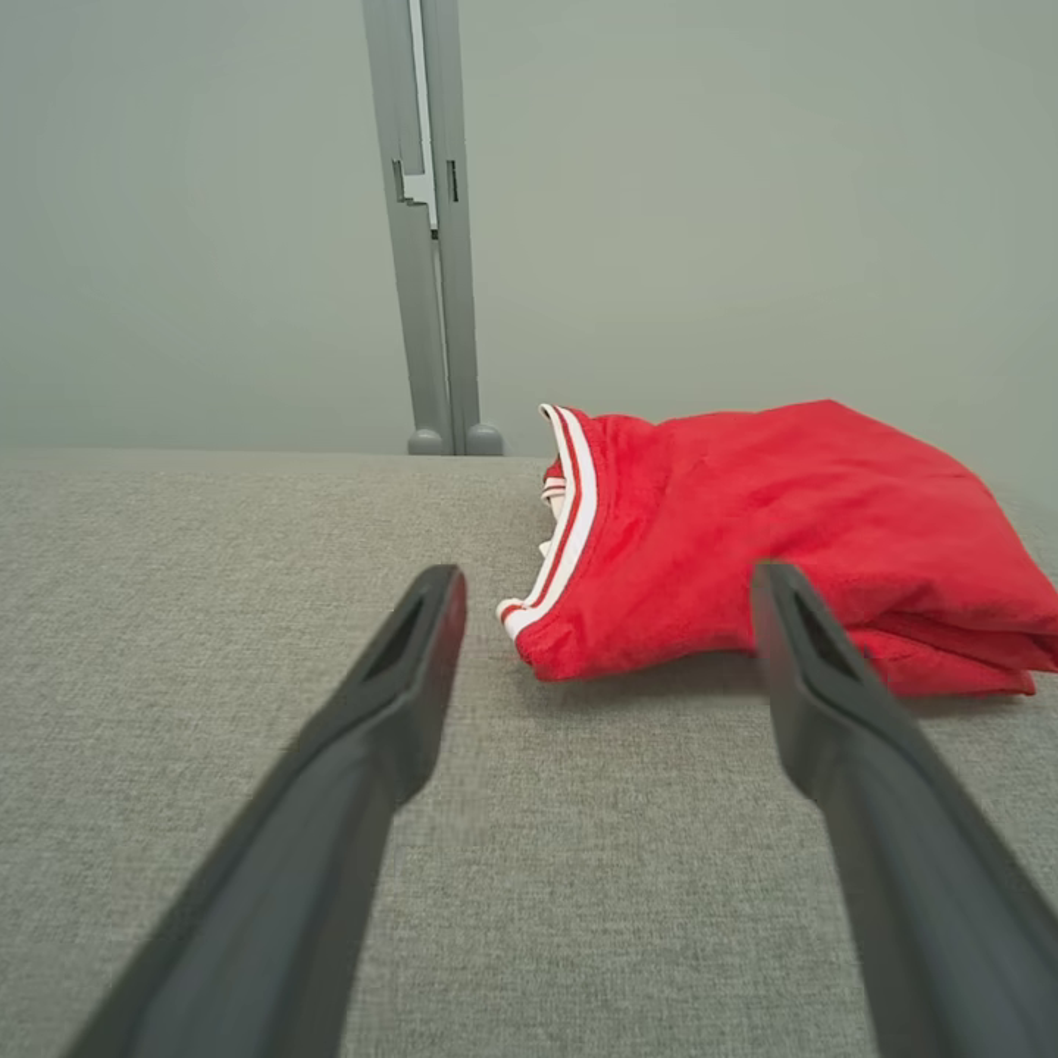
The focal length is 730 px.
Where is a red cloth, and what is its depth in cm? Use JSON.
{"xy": [703, 494], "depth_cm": 28.7}
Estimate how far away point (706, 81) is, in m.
0.608
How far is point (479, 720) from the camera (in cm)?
25.7
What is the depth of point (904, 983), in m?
0.060
